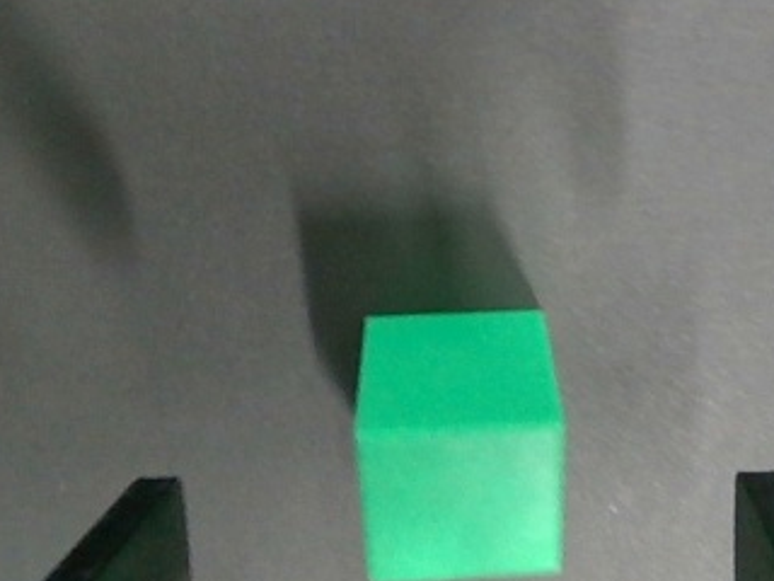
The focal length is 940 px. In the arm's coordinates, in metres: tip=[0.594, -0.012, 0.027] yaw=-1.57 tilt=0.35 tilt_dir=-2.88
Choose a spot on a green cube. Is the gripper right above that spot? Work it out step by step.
Green cube: at (460, 444)
Where the gripper would land: (463, 537)
Gap right in the picture ≈ 0.000 m
Gap up in the picture ≈ 0.023 m
Picture right, in the arm's axes = (cos(yaw), sin(yaw)) = (cos(-1.57), sin(-1.57)) = (0.001, -1.000)
Picture up, in the arm's axes = (-sin(yaw), cos(yaw)) = (1.000, 0.001)
Move = gap right × picture right + gap up × picture up = 0.000 × (0.001, -1.000) + 0.023 × (1.000, 0.001) = (0.023, 0.000) m
Goal = tip + move = (0.594, -0.012) + (0.023, 0.000) = (0.617, -0.012) m
Distance to move = √(0.023² + 0.000²) = 0.023 m
Lined up (within 0.02 m)? 0.023 ≥ 0.02, so no
